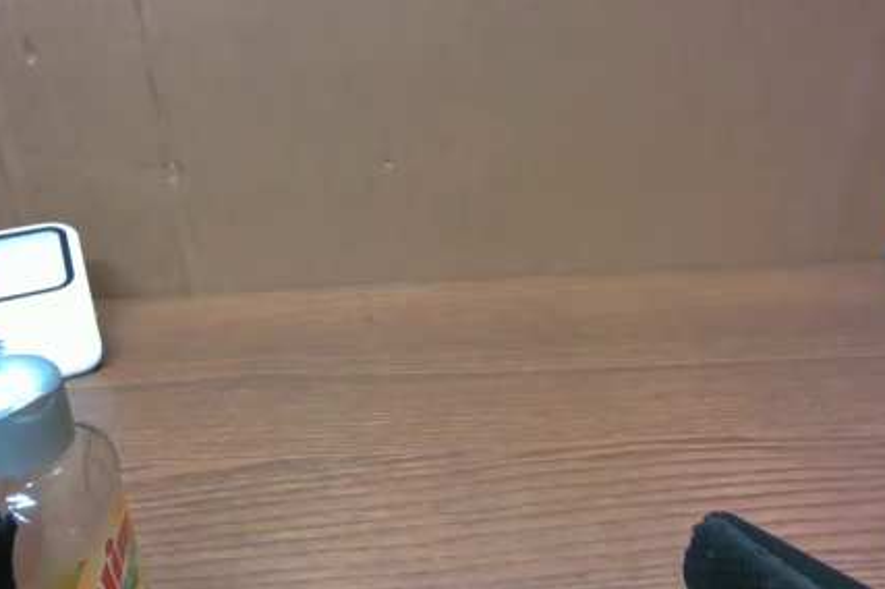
the bottle side-to-side offset - Left 9.2 cm
axial distance tip to the bottle - 8.0 cm
